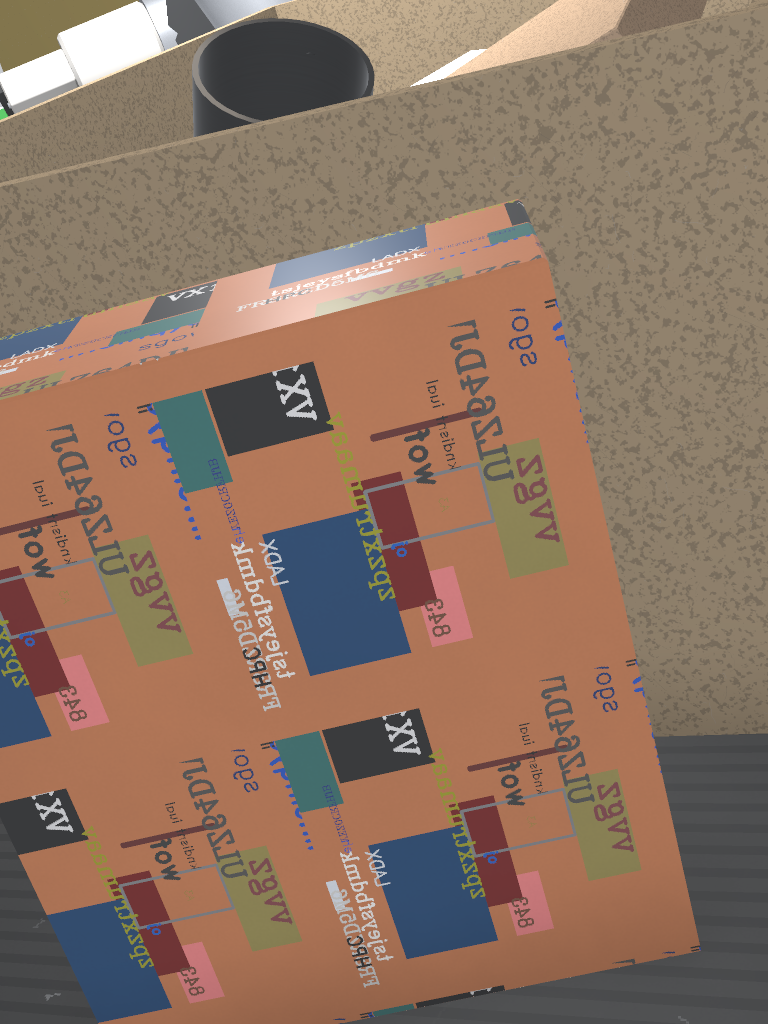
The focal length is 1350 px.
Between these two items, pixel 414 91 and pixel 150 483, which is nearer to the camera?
pixel 150 483

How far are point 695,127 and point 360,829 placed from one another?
0.201 m

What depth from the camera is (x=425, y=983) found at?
36.3 centimetres

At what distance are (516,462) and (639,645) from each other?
15.3 centimetres

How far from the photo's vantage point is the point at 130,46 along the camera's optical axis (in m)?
1.115

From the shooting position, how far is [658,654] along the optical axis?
1.419 feet

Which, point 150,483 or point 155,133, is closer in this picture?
point 150,483

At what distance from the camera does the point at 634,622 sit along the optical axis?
1.409 feet

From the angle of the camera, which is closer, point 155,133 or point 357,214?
point 357,214

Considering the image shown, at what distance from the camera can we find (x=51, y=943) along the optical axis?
435 millimetres

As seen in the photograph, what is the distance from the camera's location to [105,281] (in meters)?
0.430

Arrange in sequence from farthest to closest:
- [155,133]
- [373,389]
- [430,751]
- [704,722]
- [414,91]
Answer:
[155,133]
[704,722]
[414,91]
[430,751]
[373,389]

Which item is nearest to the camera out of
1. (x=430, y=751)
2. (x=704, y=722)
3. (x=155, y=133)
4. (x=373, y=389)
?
(x=373, y=389)

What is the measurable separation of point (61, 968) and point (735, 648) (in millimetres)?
234

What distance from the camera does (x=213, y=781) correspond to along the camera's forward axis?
336 millimetres

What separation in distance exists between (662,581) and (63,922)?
202 mm

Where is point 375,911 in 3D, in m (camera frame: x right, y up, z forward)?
(-0.002, -0.105, 0.353)

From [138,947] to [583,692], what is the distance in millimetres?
138

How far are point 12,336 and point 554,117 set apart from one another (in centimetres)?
15.5

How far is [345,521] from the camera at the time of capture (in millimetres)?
306

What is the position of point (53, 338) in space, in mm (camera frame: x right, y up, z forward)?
(-82, 43, 334)

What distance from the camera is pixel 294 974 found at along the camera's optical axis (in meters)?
0.362

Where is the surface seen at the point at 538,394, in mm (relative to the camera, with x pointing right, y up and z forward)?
(34, 26, 293)
